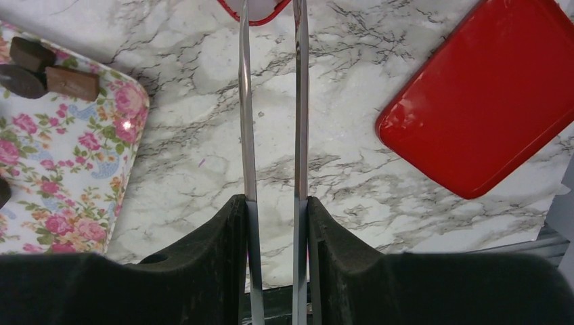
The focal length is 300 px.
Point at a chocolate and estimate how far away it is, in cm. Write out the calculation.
Location: (76, 84)
Edges: (69, 95), (74, 70)
Size in the image = sqrt((74 - 69)^2 + (95 - 70)^2) = 25 px
True size ≈ 2.1 cm
Depth = focal length * true size / size in the image = 300 * 2.1 / 25 = 25.2 cm
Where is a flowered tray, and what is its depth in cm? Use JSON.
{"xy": [70, 138], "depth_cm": 28.2}
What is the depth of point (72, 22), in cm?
23.5
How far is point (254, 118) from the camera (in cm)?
29.5
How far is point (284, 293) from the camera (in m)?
0.45
